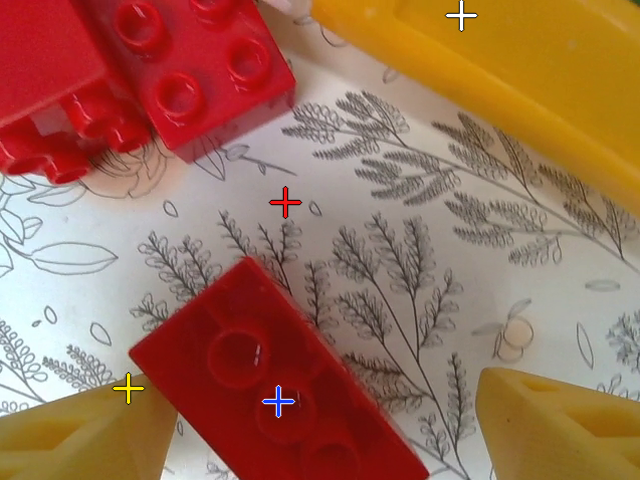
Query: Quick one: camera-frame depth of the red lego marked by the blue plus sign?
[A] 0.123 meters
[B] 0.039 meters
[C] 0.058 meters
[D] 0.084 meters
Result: D
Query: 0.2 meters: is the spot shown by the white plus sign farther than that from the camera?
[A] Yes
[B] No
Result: B
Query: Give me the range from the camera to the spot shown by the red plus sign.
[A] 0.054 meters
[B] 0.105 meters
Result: B
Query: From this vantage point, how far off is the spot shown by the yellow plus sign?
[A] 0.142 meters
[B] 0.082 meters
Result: B
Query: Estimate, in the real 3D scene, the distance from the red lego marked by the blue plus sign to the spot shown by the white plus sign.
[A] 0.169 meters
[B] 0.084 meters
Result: B
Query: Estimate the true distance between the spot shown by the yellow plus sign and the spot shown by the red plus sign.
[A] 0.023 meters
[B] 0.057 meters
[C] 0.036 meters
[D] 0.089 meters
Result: B
